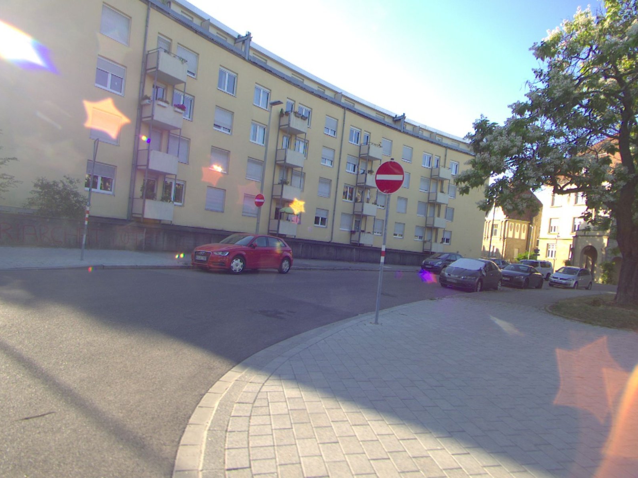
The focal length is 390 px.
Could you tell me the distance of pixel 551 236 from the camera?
5921cm

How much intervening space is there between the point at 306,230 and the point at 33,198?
1994 centimetres

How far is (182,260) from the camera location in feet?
50.9

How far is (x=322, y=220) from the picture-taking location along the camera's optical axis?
38084 millimetres

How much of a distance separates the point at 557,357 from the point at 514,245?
72629 millimetres

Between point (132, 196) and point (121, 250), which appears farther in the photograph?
point (132, 196)

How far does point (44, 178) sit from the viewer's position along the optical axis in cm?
2062

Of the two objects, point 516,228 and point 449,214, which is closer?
point 449,214

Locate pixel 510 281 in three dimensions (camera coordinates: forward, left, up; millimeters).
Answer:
(21671, -10915, -2302)

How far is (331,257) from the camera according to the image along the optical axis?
26684mm

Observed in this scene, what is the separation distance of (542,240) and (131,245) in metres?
62.4

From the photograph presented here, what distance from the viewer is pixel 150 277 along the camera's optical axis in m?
11.0

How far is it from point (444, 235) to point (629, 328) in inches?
1549

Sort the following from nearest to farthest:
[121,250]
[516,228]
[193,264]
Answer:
[193,264] → [121,250] → [516,228]

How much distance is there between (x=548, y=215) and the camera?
60.4 m

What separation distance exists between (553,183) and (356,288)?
7221 millimetres

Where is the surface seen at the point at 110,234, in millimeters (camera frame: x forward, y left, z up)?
(15435, 7843, 146)

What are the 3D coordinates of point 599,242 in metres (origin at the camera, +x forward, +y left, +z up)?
(47.62, -35.49, -0.44)

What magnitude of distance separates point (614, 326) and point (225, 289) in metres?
9.37

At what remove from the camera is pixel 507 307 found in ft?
37.2

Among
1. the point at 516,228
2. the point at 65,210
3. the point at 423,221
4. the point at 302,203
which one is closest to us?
the point at 65,210

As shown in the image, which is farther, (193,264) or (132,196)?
(132,196)

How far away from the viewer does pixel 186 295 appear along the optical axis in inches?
334
